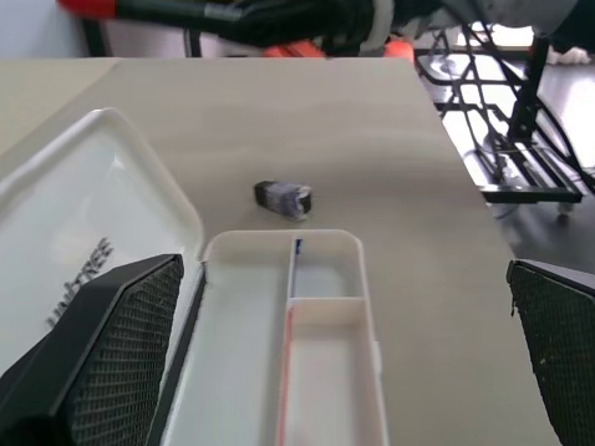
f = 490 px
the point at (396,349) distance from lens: 8.9 inches
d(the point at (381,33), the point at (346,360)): 8.4 inches
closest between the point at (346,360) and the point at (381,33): The point at (346,360)
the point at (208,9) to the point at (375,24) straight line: 4.1 inches
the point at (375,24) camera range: 12.6 inches
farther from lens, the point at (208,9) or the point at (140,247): The point at (208,9)
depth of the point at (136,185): 10.2 inches
